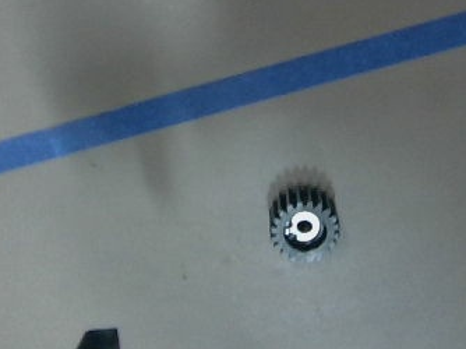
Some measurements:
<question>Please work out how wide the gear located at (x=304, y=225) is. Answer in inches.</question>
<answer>about 0.8 inches</answer>
